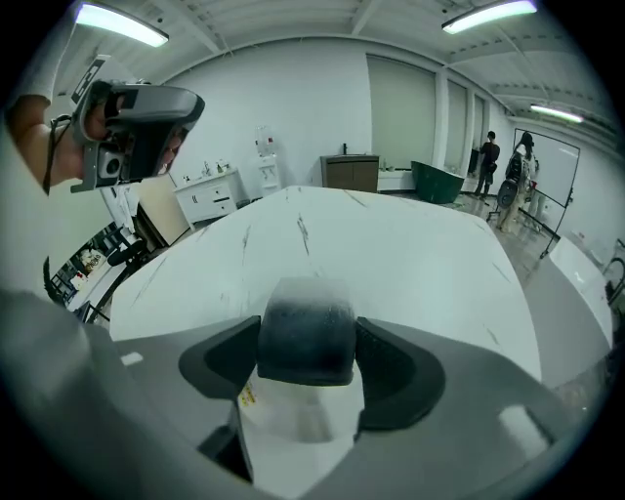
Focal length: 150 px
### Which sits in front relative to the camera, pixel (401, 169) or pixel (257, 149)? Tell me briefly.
I'd say pixel (257, 149).

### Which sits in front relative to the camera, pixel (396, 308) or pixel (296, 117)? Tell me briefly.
I'd say pixel (396, 308).

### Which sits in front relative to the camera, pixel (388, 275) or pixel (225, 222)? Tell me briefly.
I'd say pixel (388, 275).

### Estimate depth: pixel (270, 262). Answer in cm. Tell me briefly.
Roughly 24.3 cm from the viewpoint.

